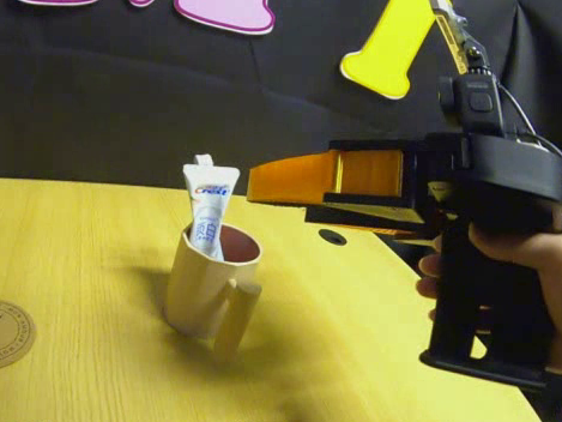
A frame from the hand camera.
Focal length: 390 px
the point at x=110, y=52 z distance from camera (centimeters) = 44.8
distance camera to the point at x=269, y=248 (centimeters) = 53.4
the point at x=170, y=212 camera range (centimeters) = 56.2
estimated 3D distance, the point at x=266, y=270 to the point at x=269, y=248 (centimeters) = 5.7
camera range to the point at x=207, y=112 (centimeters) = 56.8
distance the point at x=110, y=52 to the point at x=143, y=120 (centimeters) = 13.2
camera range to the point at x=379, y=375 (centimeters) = 37.4
